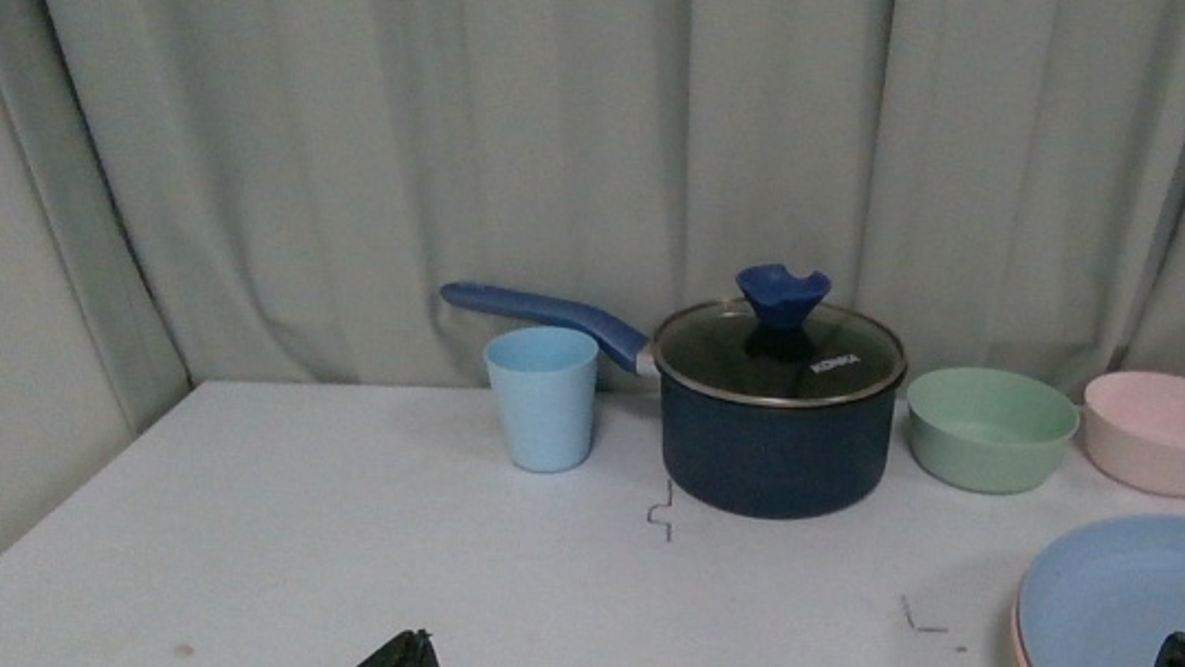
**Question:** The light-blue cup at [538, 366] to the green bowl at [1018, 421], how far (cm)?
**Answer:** It's about 35.8 cm.

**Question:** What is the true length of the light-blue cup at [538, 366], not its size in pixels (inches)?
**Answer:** 4.1 in, roughly.

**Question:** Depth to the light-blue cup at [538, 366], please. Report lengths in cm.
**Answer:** 63.1 cm from the camera.

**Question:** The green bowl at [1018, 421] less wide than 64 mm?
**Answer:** No

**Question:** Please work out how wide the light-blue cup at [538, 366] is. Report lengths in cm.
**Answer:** My estimate is 6.3 cm.

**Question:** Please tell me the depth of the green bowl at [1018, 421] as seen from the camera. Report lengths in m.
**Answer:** Around 0.658 m.

